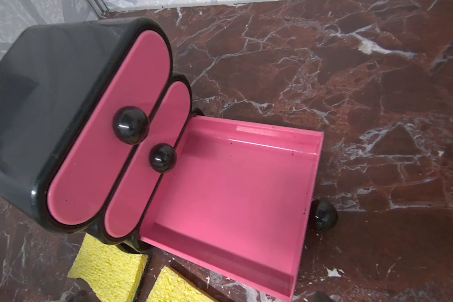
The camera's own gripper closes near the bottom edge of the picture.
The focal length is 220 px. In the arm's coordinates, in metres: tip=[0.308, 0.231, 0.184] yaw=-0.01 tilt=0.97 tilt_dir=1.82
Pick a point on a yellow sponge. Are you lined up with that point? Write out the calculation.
Yellow sponge: at (111, 269)
Where the gripper would land if lowered vertically: (254, 296)
Offset right in the picture ≈ -0.180 m
Offset up in the picture ≈ 0.027 m
Picture right, in the arm's axes = (cos(yaw), sin(yaw)) = (cos(-0.01), sin(-0.01)) = (1.000, -0.010)
Picture up, in the arm's axes = (-sin(yaw), cos(yaw)) = (0.010, 1.000)
Move = offset right × picture right + offset up × picture up = -0.180 × (1.000, -0.010) + 0.027 × (0.010, 1.000) = (-0.180, 0.029) m
Target = tip + move = (0.308, 0.231) + (-0.180, 0.029) = (0.128, 0.260) m
Distance to move = √((-0.180)² + 0.029²) = 0.182 m
Lined up (within 0.02 m)? 0.182 ≥ 0.02, so no
